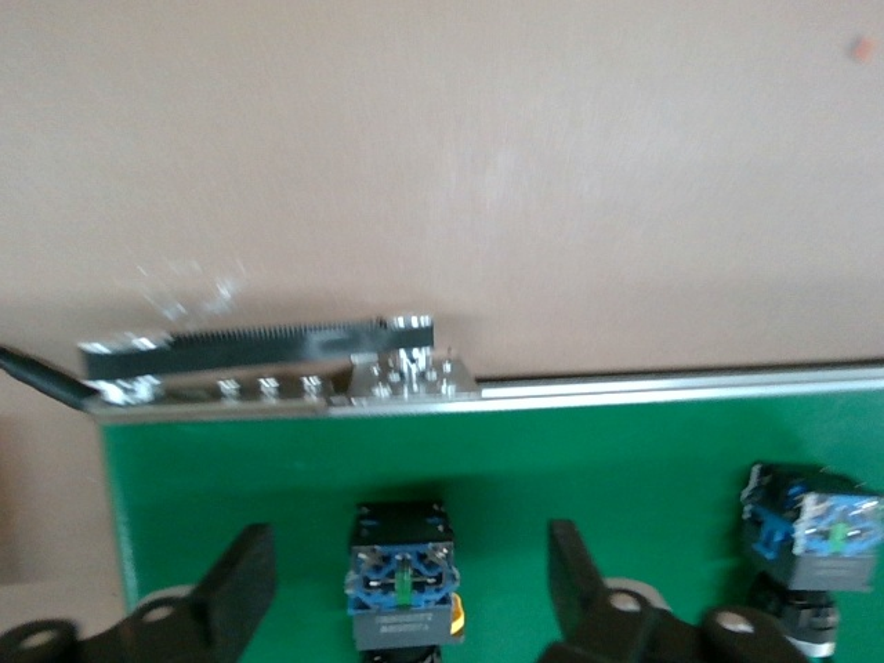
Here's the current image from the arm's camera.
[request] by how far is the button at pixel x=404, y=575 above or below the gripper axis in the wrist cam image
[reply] down 1.7 cm
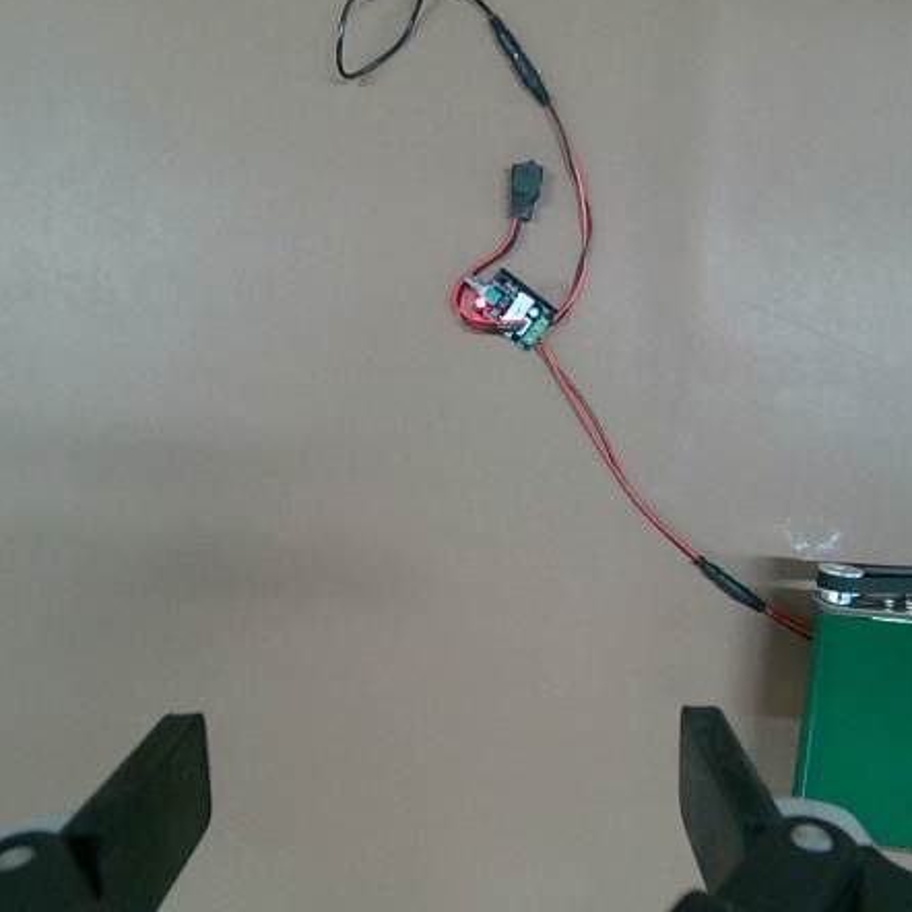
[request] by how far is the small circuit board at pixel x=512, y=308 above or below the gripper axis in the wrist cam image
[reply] up 10.8 cm
